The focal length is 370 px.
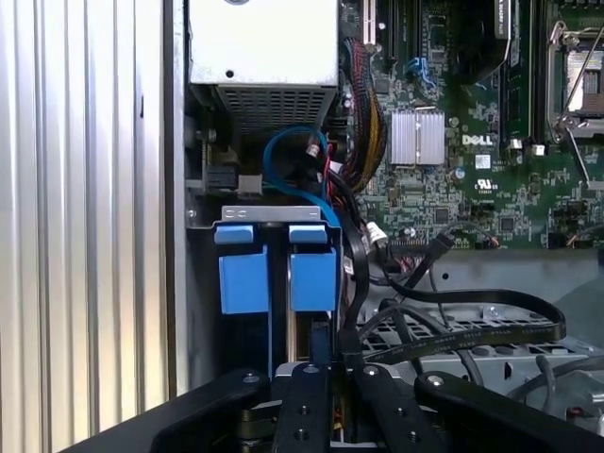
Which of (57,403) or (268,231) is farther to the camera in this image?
(57,403)

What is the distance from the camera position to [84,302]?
313 millimetres

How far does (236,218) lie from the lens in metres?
0.17

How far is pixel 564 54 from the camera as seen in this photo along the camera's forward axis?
1.020 ft

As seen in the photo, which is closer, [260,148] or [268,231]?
[268,231]

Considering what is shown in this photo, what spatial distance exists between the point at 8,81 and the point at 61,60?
0.150 feet

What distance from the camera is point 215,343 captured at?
0.740ft

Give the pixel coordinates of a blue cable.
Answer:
(293, 156)

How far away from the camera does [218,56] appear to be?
0.15 meters

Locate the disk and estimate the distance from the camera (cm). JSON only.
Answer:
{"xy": [313, 269], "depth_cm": 16.8}

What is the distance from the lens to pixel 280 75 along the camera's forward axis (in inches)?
6.13

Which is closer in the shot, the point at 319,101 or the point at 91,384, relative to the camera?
the point at 319,101

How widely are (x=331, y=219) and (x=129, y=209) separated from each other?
19.2 cm

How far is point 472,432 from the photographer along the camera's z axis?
0.09 meters

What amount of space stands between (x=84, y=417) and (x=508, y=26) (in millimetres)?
437

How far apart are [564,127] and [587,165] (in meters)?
0.04

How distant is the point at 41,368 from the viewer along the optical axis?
1.023ft

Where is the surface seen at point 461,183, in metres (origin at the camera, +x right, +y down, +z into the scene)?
(0.132, -0.039, 0.310)

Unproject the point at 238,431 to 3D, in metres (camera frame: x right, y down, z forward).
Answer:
(-0.018, 0.056, 0.103)
